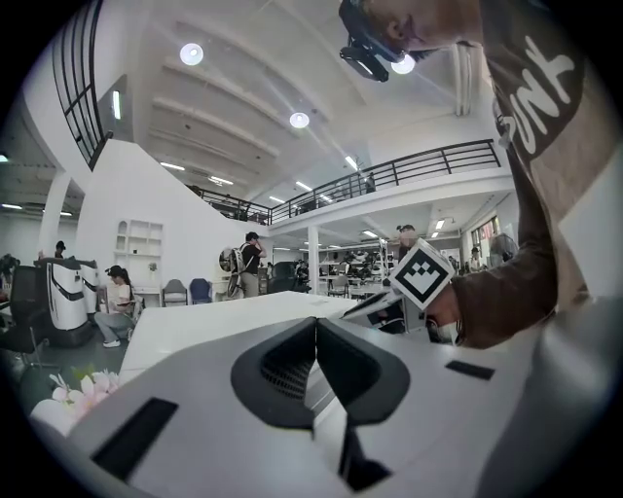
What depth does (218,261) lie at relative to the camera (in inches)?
125.06

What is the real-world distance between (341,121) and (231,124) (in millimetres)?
3358

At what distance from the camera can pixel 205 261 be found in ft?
9.54

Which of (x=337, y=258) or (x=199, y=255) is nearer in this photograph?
(x=199, y=255)

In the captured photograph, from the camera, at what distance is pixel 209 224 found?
3.06 m

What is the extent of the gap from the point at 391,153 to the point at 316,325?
4451 millimetres

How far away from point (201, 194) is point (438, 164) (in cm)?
652.2

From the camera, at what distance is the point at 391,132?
317.6cm

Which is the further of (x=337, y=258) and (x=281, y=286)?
(x=337, y=258)

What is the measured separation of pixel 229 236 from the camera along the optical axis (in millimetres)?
3505

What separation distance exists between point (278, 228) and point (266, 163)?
2.62m

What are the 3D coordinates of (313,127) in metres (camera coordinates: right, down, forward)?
(0.035, -3.535, 3.618)

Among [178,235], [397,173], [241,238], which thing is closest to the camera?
[178,235]

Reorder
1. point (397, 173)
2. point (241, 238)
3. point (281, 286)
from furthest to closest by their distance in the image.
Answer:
point (241, 238) → point (397, 173) → point (281, 286)

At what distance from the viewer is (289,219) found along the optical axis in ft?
15.86

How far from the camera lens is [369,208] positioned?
337.7 centimetres

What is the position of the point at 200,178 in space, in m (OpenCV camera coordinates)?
(-4.595, -2.836, 4.806)

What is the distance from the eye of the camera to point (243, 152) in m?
4.58

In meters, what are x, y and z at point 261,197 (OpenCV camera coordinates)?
(-2.224, -2.166, 5.996)

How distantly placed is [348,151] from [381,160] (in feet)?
4.06

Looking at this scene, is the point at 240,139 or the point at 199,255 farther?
the point at 240,139

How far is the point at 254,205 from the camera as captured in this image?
5.30 meters

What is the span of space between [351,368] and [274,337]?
0.155 ft
